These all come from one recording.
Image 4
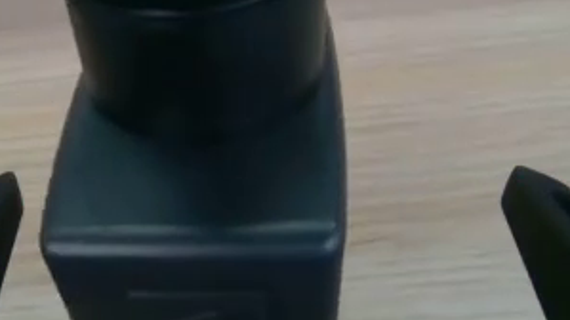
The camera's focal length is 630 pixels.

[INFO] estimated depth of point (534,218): 115 mm.
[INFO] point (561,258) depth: 105 mm.
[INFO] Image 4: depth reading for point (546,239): 111 mm.
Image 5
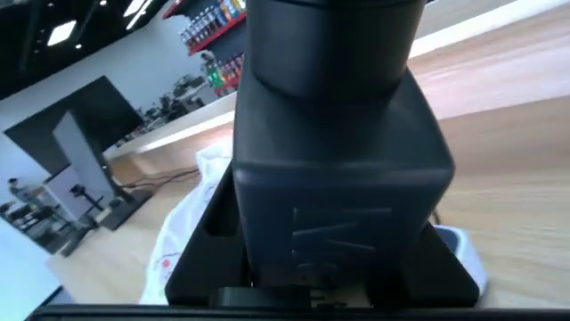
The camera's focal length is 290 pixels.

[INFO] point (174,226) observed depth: 439 mm.
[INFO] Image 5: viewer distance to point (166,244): 424 mm.
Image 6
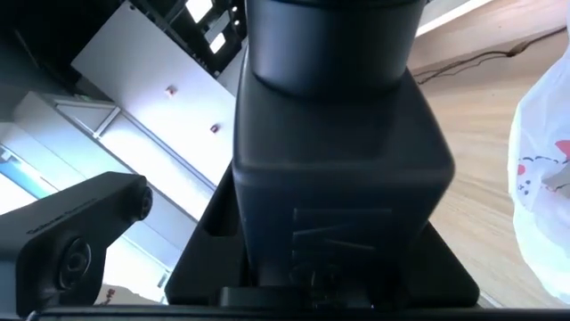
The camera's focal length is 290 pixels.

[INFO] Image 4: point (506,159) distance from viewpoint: 223 mm.
